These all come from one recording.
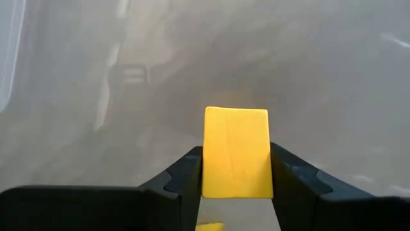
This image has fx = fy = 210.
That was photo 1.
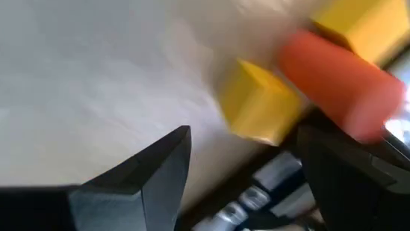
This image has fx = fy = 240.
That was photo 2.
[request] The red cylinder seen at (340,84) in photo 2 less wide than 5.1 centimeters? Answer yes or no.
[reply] Yes
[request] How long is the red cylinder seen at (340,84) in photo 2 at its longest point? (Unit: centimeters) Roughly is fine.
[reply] 6 centimeters
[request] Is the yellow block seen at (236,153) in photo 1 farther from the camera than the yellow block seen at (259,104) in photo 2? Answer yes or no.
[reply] No
